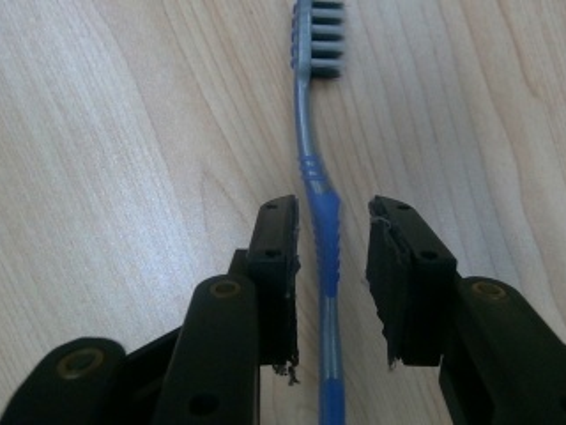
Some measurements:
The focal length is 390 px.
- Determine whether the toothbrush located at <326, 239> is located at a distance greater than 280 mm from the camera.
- no
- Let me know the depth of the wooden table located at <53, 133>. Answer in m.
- 0.14 m
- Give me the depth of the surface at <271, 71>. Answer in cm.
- 14 cm
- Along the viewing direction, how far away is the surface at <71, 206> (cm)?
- 14 cm
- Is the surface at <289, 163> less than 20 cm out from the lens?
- yes
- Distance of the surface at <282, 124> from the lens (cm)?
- 14 cm
